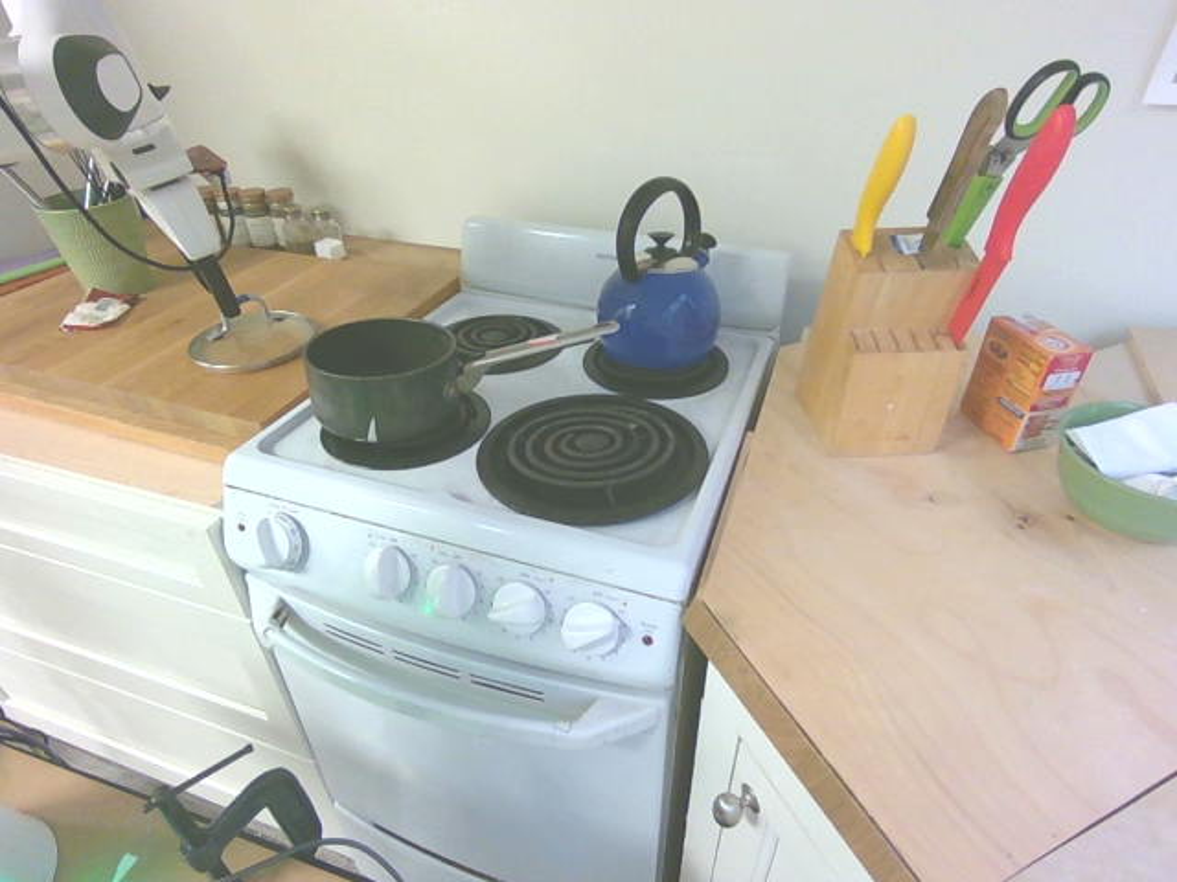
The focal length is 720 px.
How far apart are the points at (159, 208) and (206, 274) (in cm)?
10.1
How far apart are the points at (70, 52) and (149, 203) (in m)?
0.14
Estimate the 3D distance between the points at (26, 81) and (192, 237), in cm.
18.3
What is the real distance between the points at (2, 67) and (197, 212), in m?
0.18
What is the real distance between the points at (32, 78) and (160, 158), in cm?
12.5
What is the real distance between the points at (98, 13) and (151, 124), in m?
0.10
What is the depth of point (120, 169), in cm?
71.6
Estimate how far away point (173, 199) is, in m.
0.73
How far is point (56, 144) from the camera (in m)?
0.65
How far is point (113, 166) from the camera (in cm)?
72.0
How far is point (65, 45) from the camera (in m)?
0.62
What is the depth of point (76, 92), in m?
0.62
